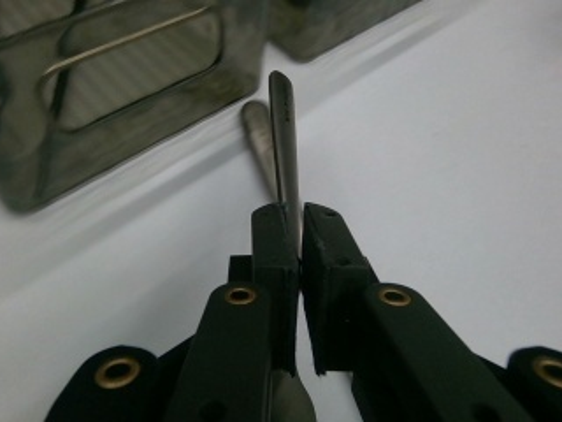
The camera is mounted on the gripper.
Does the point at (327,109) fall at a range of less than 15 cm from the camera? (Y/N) N
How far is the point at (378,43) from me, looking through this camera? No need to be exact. 27 cm
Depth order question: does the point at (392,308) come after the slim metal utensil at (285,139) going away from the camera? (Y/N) N
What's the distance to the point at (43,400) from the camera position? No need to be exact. 13 cm
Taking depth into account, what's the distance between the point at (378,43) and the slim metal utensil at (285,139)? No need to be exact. 17 cm
